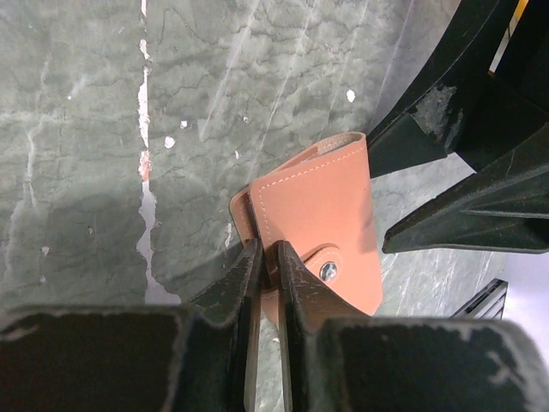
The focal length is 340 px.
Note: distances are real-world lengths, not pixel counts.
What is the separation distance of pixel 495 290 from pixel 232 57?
600 millimetres

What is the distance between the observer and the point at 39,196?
0.097 metres

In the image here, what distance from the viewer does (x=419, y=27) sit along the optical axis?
22.4 cm

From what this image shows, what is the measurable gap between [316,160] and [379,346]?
11.9cm

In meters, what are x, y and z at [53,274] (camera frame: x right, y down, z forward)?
(-0.069, 0.021, 0.104)

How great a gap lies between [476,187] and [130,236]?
13.4 cm

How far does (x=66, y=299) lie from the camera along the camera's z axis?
0.353 feet

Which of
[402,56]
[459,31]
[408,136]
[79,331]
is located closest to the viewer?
[79,331]

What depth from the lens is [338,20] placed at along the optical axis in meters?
0.169

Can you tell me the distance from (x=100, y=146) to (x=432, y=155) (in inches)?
7.06

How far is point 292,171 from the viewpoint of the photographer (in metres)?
0.140

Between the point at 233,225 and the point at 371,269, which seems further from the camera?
the point at 371,269

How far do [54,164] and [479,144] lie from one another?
204 millimetres

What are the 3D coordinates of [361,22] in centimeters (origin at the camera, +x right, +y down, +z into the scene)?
(4.8, -10.1, 18.2)

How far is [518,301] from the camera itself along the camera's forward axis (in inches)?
23.33

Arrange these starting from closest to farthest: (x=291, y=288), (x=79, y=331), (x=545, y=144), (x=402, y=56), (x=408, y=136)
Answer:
(x=79, y=331)
(x=291, y=288)
(x=545, y=144)
(x=408, y=136)
(x=402, y=56)

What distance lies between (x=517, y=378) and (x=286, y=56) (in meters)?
0.147

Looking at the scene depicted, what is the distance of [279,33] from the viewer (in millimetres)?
145

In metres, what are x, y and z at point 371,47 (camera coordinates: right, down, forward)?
(0.057, -0.093, 0.193)

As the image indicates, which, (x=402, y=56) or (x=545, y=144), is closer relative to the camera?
(x=545, y=144)

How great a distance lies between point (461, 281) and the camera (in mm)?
403

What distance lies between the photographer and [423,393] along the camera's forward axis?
0.031m

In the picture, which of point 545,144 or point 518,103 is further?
point 518,103
